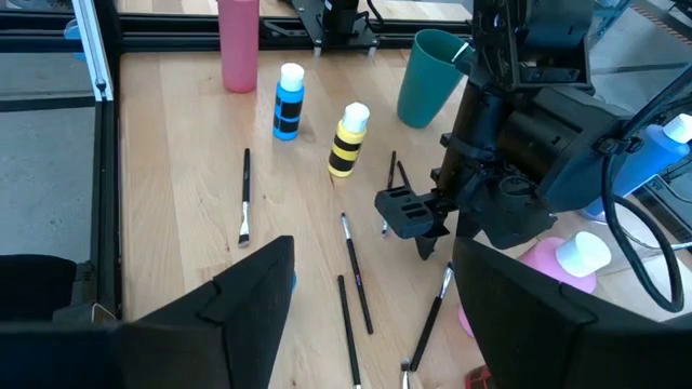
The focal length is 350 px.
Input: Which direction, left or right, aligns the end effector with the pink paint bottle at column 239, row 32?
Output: left
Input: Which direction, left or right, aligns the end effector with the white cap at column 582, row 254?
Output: right
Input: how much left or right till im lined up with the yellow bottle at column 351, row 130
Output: 0.003 m left
